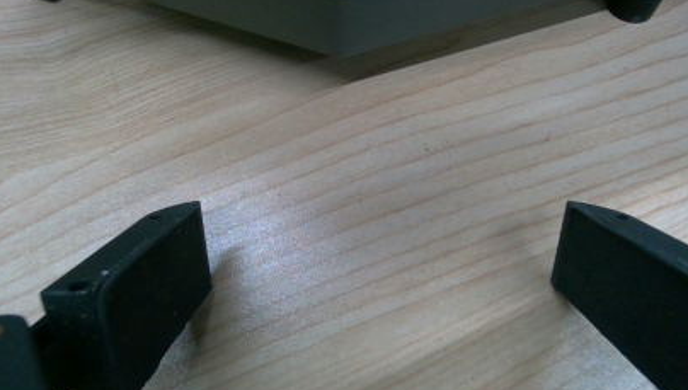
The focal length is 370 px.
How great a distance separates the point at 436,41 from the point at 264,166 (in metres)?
0.112

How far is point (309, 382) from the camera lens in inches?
4.58

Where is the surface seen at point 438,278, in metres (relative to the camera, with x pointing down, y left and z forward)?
(0.031, -0.035, 0.138)

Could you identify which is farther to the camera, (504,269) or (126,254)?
(504,269)

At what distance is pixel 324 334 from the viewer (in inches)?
4.86

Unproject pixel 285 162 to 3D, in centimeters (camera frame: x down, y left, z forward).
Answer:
(-1.3, 2.4, 15.2)

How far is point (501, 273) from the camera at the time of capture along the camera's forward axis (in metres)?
0.143

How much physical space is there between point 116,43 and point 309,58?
0.319ft

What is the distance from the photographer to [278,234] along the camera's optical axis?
0.457 ft

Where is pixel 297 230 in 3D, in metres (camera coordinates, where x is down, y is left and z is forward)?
(0.014, 0.018, 0.139)

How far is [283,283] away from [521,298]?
0.090 m

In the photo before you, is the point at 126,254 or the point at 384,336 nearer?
the point at 126,254

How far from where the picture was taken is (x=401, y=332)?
0.123 meters

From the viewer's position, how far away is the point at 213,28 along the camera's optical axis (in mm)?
192

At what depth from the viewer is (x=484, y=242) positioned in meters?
0.147

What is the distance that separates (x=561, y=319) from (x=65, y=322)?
0.148 m

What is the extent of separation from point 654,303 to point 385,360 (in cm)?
7.4

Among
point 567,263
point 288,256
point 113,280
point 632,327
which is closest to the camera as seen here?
point 113,280

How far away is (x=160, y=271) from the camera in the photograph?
7.4 cm

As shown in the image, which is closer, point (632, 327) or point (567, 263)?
point (632, 327)

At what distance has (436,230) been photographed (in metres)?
0.147

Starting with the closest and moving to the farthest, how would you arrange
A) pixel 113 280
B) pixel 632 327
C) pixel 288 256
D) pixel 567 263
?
pixel 113 280, pixel 632 327, pixel 567 263, pixel 288 256
